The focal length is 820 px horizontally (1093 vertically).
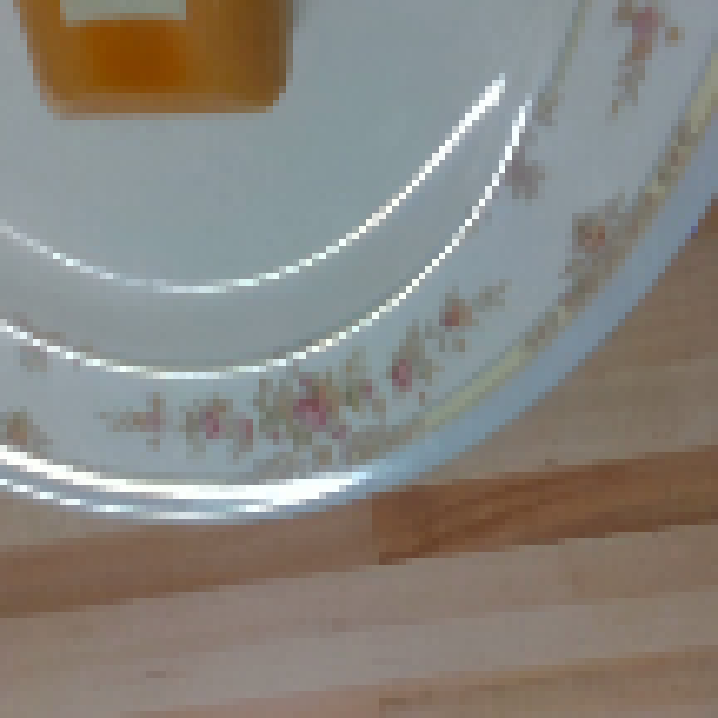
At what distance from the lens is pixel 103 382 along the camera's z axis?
200 millimetres

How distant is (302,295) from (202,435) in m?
0.036

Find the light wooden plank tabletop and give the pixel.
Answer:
(408, 628)

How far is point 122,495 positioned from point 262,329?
0.153 ft

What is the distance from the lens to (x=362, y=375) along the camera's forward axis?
19.6 cm

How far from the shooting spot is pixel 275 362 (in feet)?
0.655

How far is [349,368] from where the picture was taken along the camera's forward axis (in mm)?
197

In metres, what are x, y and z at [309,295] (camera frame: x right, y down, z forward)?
(-0.012, -0.012, 0.198)

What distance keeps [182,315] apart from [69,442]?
3.6 centimetres

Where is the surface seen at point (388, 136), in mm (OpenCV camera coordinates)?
(7, -38, 185)

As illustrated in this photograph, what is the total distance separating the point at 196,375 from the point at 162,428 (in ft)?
0.042

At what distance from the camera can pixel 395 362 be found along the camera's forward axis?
0.194 m

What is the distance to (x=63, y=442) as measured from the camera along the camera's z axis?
0.202m

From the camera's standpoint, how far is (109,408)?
20.1 centimetres

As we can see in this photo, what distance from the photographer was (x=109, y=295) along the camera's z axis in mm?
202
